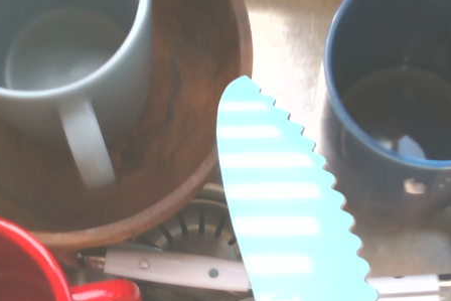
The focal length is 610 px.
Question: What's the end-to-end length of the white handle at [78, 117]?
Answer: around 1.4 inches

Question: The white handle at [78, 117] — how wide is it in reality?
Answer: around 0.5 inches

